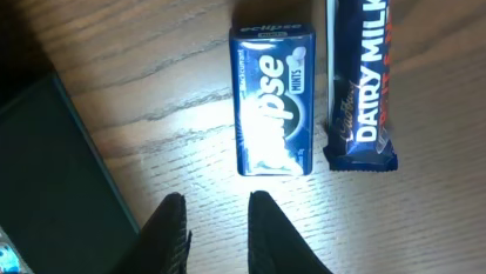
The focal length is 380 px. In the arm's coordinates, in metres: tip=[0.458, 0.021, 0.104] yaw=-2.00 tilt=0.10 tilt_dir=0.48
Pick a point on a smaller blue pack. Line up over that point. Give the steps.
Smaller blue pack: pixel (271, 48)
Going straight down, the gripper lands at: (229, 84)
Gap right in the picture ≈ 0.019 m
Gap up in the picture ≈ 0.019 m
Picture right, in the arm's axes = (cos(yaw), sin(yaw)) = (cos(-2.00), sin(-2.00)) = (-0.416, -0.909)
Picture up, in the arm's axes = (-sin(yaw), cos(yaw)) = (0.909, -0.416)
Move = gap right * picture right + gap up * picture up = 0.019 * (-0.416, -0.909) + 0.019 * (0.909, -0.416) = (0.009, -0.025) m
Target = tip + move = (0.458, 0.021) + (0.009, -0.025) = (0.467, -0.004) m
Length of the move = sqrt(0.009^2 + (-0.025)^2) = 0.027 m
Lined up before the move (within 0.02 m)? 0.027 >= 0.02, so no
